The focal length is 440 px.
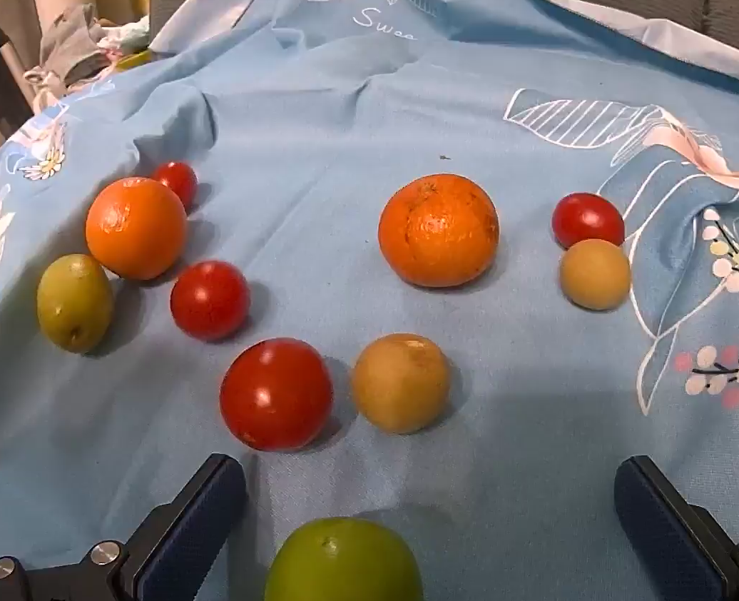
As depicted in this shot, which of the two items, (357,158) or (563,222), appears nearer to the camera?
(563,222)

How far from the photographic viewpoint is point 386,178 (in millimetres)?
211

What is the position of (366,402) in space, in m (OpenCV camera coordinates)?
(-0.001, 0.026, 0.110)

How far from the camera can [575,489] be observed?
0.097 meters

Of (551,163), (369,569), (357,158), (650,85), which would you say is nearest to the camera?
(369,569)

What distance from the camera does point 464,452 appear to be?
11.1cm

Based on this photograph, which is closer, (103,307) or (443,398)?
(443,398)

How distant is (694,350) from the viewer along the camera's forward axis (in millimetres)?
108

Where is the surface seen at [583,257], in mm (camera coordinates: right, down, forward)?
(72, -16, 137)

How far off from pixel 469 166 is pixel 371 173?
0.163ft

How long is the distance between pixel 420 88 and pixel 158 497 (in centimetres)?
23.0

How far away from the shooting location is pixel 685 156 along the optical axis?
17.3 centimetres

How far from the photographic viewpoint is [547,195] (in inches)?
7.46

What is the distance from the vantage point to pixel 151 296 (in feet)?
0.554

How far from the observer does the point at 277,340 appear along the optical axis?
0.373 feet

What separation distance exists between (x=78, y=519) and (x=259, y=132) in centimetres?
22.1

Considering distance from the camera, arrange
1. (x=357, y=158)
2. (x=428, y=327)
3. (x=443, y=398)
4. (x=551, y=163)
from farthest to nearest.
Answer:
(x=357, y=158) → (x=551, y=163) → (x=428, y=327) → (x=443, y=398)

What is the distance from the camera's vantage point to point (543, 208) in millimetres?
184

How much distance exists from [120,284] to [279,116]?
5.24 inches

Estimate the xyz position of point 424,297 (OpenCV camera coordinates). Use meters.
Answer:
(0.019, -0.001, 0.154)

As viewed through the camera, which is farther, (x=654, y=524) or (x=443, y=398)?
(x=443, y=398)

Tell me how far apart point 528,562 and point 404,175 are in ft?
0.586

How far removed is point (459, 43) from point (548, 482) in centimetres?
43.4
